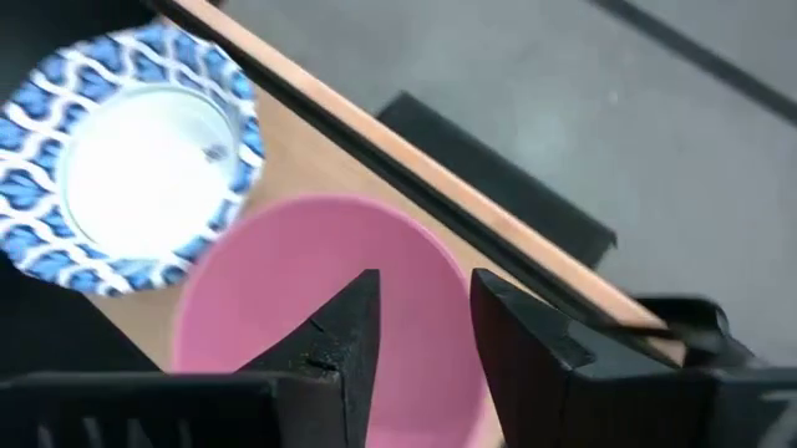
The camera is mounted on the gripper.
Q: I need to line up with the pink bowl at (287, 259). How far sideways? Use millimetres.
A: left 69 millimetres
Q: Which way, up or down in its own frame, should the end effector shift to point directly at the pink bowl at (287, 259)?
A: down
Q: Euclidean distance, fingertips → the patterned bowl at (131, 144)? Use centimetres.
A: about 29.3 centimetres
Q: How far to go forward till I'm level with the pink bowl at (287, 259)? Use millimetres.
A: about 96 millimetres
